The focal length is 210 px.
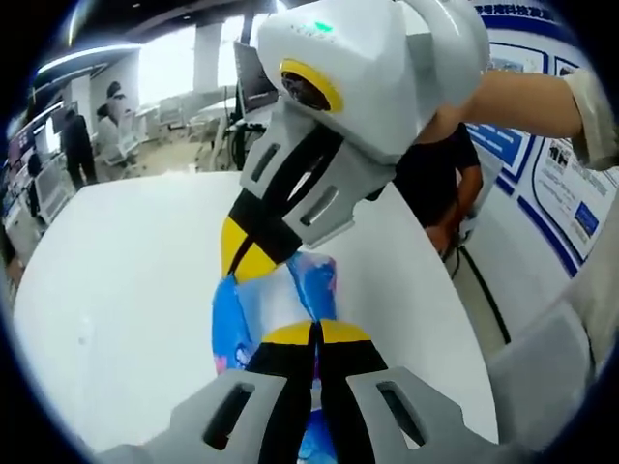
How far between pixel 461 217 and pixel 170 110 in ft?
15.268

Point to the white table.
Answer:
[116, 281]

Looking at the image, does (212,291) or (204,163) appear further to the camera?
(204,163)

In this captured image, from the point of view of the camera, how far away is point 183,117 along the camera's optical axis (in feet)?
9.649

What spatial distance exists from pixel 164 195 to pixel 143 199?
67 millimetres

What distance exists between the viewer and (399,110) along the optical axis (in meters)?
0.054

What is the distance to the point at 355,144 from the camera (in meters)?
0.091

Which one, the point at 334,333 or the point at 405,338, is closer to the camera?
the point at 334,333

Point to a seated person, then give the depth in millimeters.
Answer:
(440, 184), 688 millimeters

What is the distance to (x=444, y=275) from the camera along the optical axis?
0.295 meters

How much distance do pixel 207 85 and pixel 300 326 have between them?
4.705 m

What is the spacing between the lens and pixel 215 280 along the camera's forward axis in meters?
0.245

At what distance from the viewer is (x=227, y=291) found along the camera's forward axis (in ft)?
0.418

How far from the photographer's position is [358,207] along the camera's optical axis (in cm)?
41.3

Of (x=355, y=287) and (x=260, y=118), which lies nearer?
(x=355, y=287)

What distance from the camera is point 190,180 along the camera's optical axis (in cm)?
43.4

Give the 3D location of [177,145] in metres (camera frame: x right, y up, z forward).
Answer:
(-2.414, 1.467, 2.701)

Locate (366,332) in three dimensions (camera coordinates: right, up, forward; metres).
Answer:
(0.059, -0.122, 0.219)

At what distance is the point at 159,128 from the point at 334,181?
4597mm
